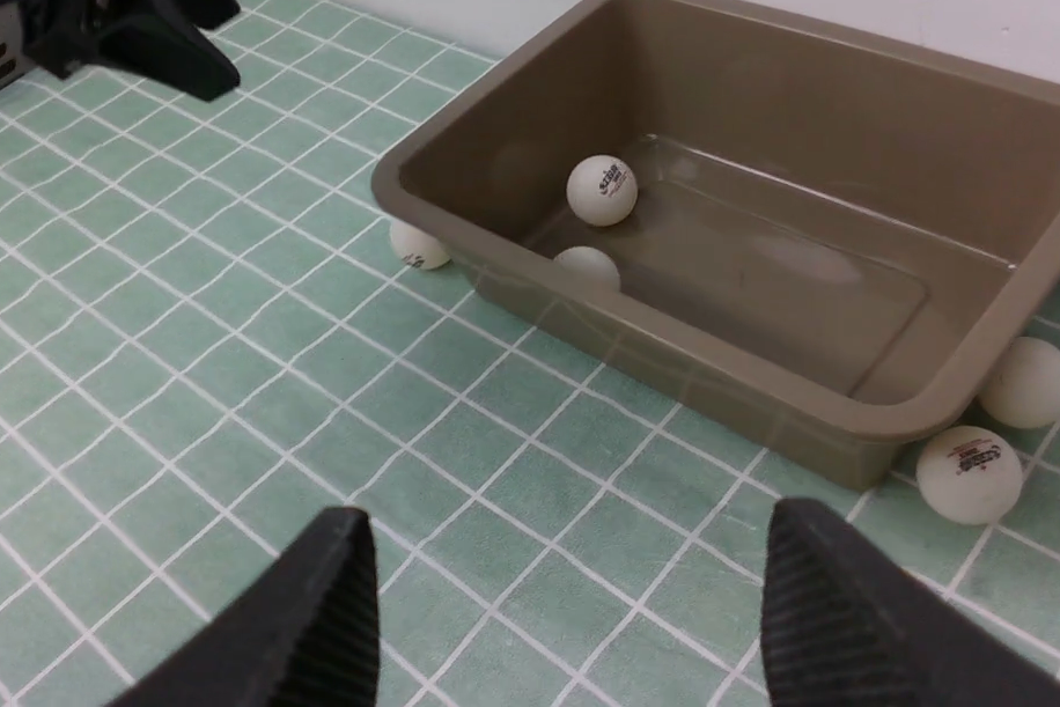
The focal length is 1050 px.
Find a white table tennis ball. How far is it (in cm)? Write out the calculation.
Location: (970, 477)
Edge pixels: (935, 510), (1003, 441)
Apparent span = sqrt((1003 - 935)**2 + (510 - 441)**2) = 97 px
Real span ~ 3.9 cm
Depth = focal length * real span / apparent span = 1050 * 3.9 / 97 = 42.2 cm
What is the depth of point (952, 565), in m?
0.432
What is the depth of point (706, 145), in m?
0.640
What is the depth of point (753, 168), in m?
0.622
